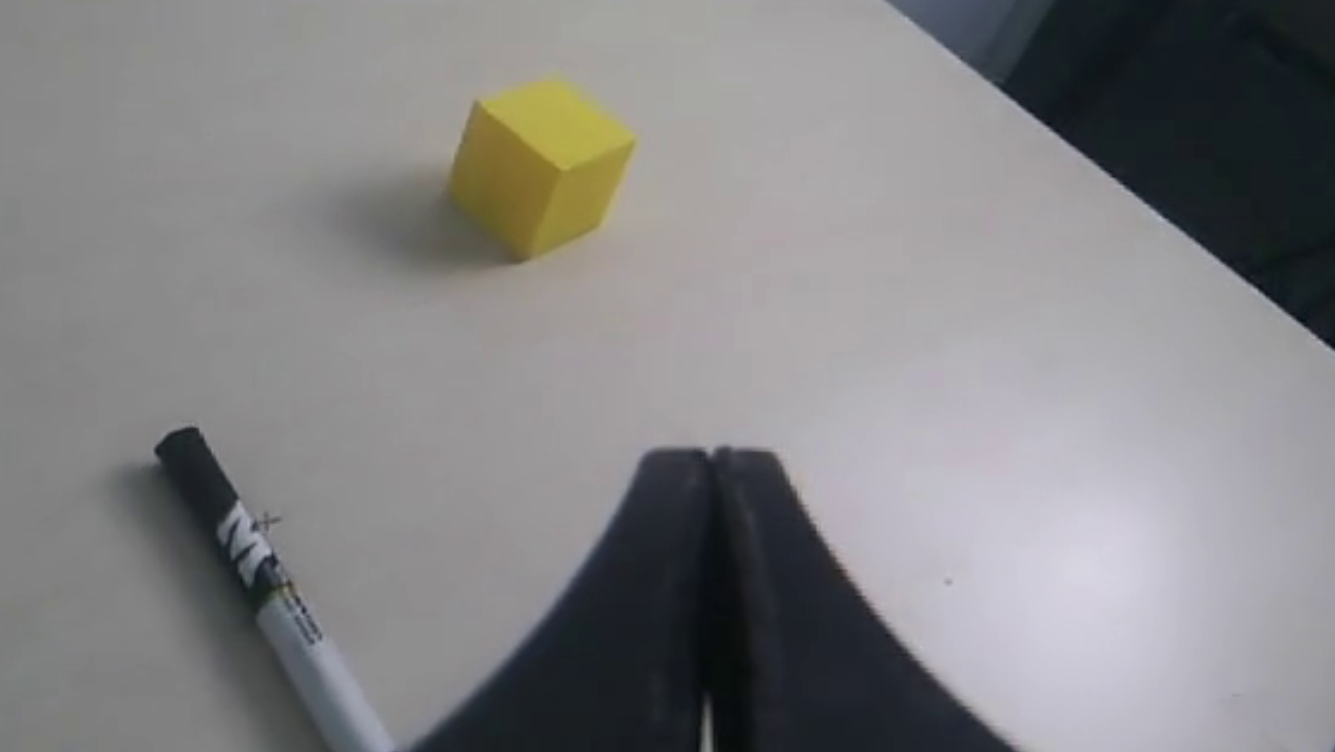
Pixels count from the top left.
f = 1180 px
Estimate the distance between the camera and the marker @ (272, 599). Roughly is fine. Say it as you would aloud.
thirty-eight centimetres
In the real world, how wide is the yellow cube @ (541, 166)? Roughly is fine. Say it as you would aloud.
nine centimetres
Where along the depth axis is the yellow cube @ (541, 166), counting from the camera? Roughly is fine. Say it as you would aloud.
fifty-four centimetres
